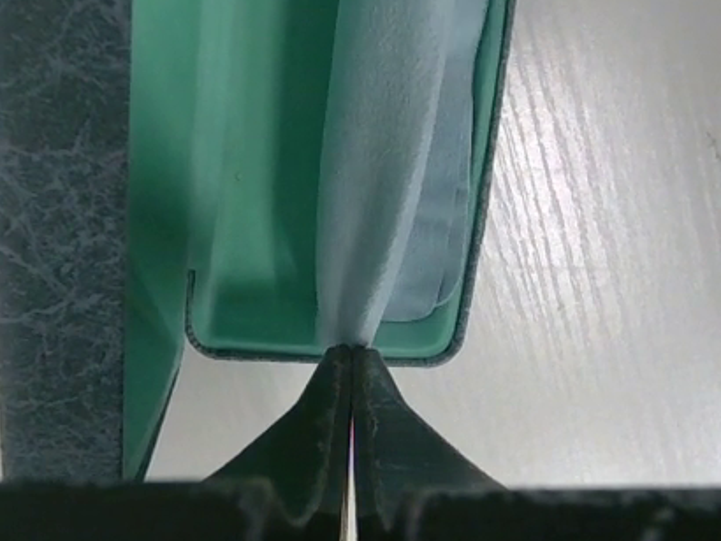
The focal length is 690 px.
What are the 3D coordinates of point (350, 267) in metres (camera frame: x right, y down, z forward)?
(-0.002, -0.001, 0.155)

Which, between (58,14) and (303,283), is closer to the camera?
(58,14)

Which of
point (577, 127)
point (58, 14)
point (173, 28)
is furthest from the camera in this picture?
point (577, 127)

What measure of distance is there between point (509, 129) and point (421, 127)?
0.035 meters

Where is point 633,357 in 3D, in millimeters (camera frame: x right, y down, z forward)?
(79, 25, 196)

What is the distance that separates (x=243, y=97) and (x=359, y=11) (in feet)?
0.104

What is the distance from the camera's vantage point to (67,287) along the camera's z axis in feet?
0.275

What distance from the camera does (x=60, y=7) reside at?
2.95 inches

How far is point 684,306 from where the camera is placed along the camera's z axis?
194 mm

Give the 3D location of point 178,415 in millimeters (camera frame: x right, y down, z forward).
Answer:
(-48, 38, 180)

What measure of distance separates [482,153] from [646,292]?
69mm

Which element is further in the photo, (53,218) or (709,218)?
(709,218)

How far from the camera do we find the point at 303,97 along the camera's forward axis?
0.155 m

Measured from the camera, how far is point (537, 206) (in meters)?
0.179

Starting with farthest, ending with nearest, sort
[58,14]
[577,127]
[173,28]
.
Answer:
[577,127]
[173,28]
[58,14]

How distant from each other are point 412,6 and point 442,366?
0.308ft

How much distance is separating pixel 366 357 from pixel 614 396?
97mm

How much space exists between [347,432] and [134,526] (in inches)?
2.67

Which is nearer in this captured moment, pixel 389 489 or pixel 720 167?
pixel 389 489

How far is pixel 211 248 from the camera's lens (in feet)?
0.517

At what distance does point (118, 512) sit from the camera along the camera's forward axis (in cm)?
3.4

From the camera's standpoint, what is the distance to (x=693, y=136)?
18.0 cm

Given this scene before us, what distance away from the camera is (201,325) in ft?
0.522
